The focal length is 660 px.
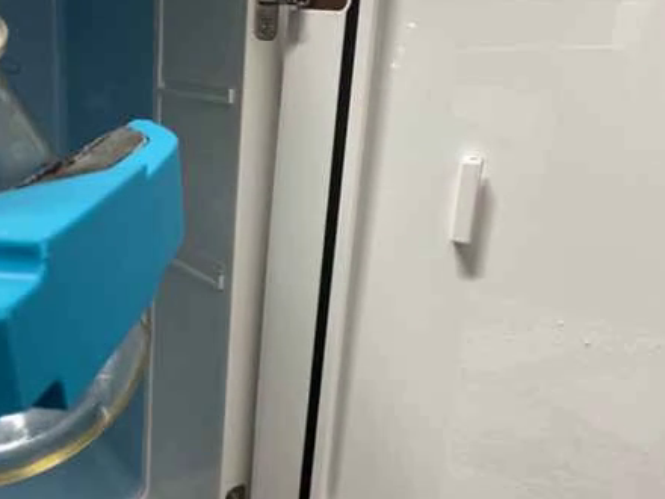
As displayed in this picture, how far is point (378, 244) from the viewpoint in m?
0.286

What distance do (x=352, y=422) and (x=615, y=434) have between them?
0.109m

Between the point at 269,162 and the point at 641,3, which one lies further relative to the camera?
the point at 269,162

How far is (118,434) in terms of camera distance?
1.361 feet

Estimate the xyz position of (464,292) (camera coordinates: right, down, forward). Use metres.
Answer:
(0.054, 0.018, 0.275)

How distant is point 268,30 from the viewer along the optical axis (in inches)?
11.03

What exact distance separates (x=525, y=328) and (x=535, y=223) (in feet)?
0.141

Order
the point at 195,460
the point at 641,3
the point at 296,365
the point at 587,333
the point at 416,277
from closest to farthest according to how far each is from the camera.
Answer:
the point at 641,3
the point at 587,333
the point at 416,277
the point at 296,365
the point at 195,460

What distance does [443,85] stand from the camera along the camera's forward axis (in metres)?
0.262

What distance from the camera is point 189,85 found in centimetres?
31.4

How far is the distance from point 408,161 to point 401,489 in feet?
0.489

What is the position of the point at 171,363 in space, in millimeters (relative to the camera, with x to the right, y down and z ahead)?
(-89, 63, 359)

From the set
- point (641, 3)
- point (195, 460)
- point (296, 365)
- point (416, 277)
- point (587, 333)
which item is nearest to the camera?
point (641, 3)

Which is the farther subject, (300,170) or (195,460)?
(195,460)

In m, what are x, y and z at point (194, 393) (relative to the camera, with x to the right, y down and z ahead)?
(-0.073, 0.076, 0.345)

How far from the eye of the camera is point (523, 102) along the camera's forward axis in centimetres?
25.2

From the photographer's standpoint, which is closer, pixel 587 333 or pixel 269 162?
pixel 587 333

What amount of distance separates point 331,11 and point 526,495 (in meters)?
0.215

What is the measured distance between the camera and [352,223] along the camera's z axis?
0.286 metres

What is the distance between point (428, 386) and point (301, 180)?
105 millimetres

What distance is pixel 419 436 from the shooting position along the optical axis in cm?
29.7

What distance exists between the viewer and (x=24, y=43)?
39.8 cm

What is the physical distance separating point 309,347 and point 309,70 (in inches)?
4.90
